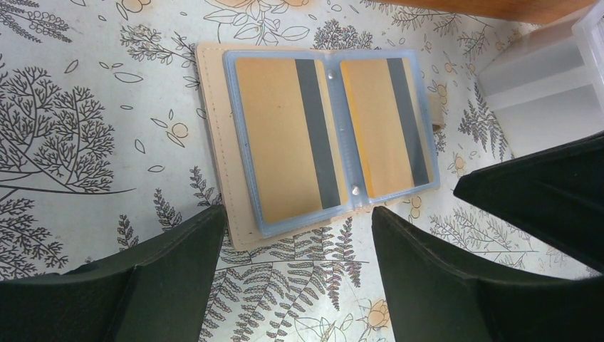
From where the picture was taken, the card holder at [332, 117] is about 7.0in away.
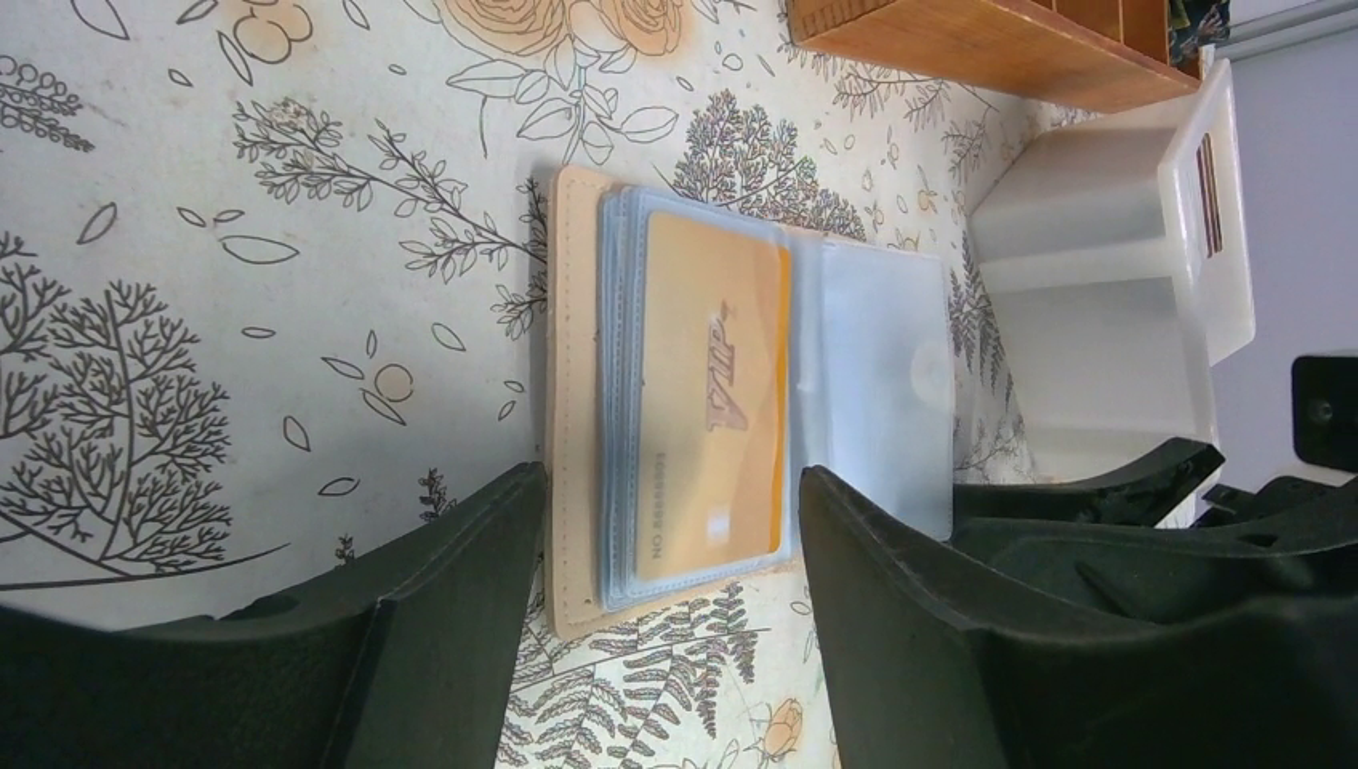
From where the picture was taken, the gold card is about 6.8in away.
